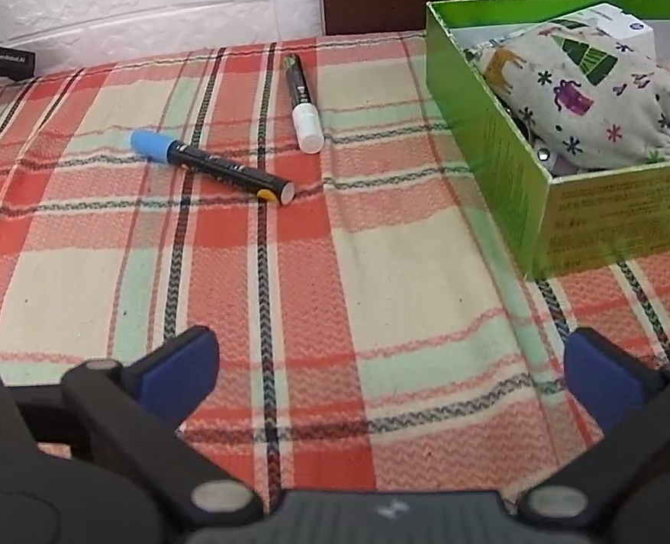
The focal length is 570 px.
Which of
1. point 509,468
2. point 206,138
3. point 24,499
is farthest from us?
point 206,138

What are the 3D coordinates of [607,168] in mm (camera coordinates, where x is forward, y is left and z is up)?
(264, -139, 51)

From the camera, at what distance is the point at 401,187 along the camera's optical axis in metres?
0.333

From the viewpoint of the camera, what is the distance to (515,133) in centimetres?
25.2

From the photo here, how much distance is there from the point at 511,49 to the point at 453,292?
14.0 centimetres

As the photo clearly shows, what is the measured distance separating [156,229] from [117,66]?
10.12 inches

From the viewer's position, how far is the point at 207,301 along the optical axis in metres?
0.288

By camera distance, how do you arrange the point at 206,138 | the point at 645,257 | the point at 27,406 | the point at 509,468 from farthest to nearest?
the point at 206,138
the point at 645,257
the point at 509,468
the point at 27,406

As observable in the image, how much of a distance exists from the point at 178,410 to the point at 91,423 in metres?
0.040

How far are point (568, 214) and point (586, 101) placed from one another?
0.243 ft

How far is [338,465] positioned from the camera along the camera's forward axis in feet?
0.729

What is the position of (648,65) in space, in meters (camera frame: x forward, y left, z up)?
(0.258, -0.168, 0.108)

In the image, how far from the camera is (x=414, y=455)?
0.726 feet

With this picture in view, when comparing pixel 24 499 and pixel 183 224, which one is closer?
pixel 24 499

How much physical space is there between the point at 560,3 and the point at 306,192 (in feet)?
0.789

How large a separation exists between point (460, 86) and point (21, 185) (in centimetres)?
31.0

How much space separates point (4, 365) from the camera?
0.863ft

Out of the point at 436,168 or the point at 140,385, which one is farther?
the point at 436,168

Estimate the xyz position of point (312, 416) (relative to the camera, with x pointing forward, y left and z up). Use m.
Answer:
(0.240, 0.010, -0.062)

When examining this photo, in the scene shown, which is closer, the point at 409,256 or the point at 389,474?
the point at 389,474

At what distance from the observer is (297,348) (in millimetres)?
265

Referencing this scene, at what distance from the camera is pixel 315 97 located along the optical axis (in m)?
0.418

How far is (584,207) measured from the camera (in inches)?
9.47
